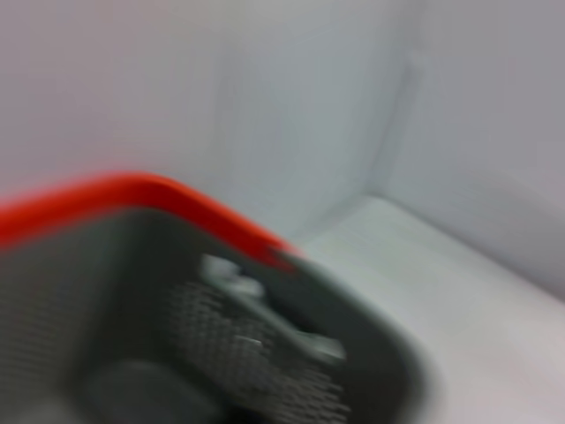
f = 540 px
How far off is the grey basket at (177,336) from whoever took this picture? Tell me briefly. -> Roughly 18.5 inches from the viewpoint.
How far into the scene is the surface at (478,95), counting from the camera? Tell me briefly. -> Depth: 28.0 inches.
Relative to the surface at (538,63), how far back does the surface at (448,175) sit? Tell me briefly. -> Around 4.7 inches deeper.
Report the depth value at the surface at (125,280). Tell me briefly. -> The depth is 16.3 inches.
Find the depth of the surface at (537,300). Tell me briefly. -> Somewhere near 27.5 inches.
